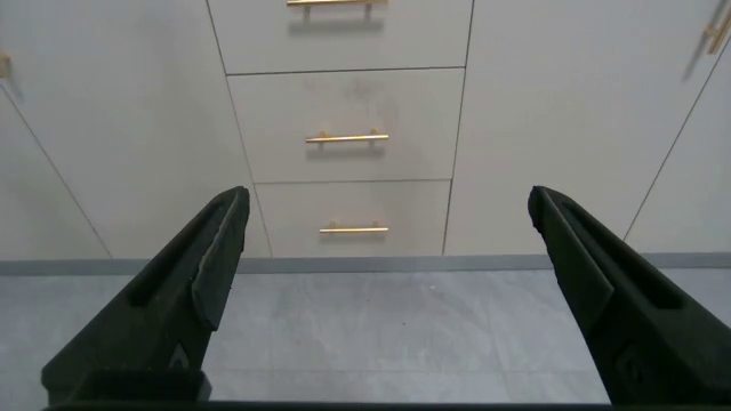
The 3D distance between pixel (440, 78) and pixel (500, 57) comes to 104 mm.
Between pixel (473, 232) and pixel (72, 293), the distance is 1058 mm.
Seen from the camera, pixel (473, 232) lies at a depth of 896 mm.
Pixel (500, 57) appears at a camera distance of 625 mm.
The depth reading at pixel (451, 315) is 861 mm.
